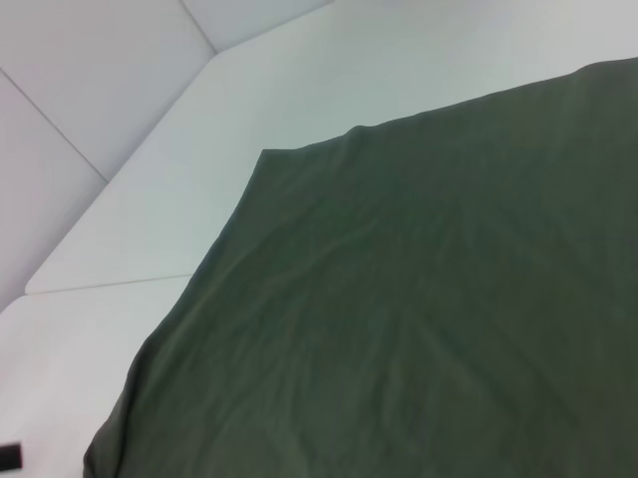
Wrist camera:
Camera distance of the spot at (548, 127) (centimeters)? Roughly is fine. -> About 46 centimetres
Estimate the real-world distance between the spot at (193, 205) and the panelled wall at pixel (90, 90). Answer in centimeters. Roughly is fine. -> About 35 centimetres
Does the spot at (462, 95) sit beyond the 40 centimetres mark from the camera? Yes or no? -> Yes
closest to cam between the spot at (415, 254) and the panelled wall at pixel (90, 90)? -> The spot at (415, 254)
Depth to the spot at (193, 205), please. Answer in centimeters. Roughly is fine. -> About 72 centimetres
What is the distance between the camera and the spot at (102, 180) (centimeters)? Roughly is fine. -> About 96 centimetres
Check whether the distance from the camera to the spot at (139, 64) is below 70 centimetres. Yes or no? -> No
